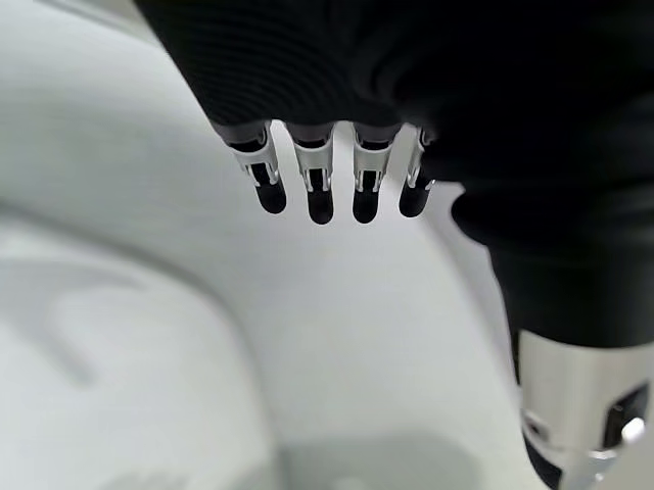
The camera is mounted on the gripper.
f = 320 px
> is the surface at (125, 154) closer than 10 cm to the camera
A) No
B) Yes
A
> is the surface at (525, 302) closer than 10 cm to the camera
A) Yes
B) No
A
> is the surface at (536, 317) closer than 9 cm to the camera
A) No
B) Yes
B
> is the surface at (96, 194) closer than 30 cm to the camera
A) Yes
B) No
A
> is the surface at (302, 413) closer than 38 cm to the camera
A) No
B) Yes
B
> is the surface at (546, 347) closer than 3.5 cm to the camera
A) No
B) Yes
A
